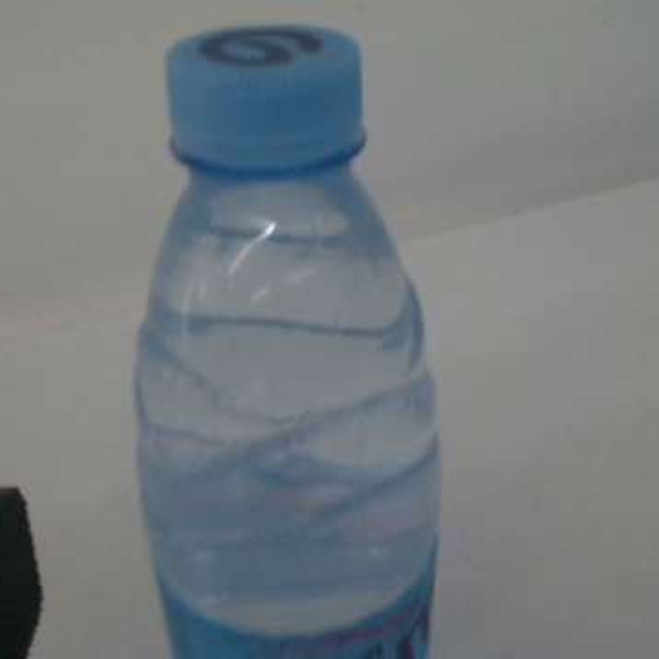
To be level with the bottle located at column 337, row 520, the gripper must still advance 129 mm.
